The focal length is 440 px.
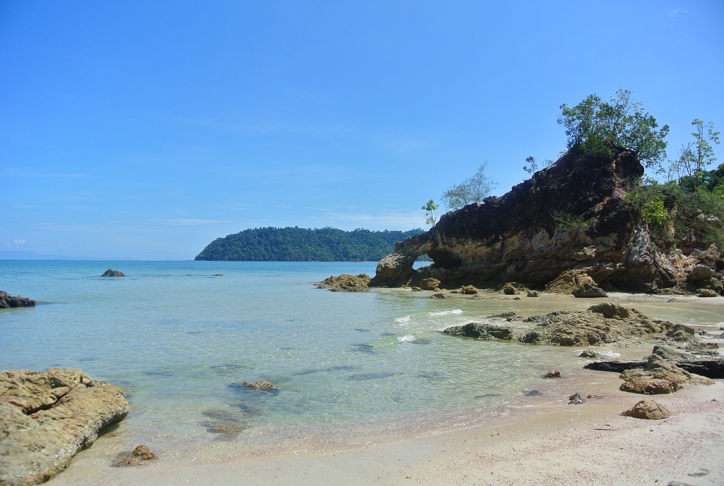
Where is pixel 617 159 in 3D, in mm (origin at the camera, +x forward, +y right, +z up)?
(28328, 16312, 5311)

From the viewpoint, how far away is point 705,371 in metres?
7.49

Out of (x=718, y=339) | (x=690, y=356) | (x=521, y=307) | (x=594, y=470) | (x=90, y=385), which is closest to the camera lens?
(x=594, y=470)

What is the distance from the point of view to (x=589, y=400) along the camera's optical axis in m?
6.66

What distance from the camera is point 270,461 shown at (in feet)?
16.4

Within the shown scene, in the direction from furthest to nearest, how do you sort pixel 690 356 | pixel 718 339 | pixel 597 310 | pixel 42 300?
1. pixel 42 300
2. pixel 597 310
3. pixel 718 339
4. pixel 690 356

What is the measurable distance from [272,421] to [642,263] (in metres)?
23.7

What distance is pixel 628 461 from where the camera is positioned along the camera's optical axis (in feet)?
14.2

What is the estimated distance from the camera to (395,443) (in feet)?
17.9

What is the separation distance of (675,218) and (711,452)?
27.3 metres

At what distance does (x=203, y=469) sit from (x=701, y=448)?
5.17 metres

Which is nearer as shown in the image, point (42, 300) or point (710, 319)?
point (710, 319)

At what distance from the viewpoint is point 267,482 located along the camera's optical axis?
443 cm

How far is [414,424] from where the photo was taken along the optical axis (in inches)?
243

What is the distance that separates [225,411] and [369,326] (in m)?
9.07

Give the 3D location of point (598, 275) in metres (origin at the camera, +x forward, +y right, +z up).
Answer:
(24.91, 13.29, -1.81)

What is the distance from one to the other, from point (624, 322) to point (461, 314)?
616 centimetres

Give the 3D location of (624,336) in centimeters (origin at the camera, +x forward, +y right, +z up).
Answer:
(1148, 678, -242)

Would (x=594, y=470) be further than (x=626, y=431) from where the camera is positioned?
No

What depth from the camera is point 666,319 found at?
1413cm

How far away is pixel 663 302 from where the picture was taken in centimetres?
1966

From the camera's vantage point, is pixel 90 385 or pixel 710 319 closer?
pixel 90 385

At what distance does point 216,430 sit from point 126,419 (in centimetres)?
152
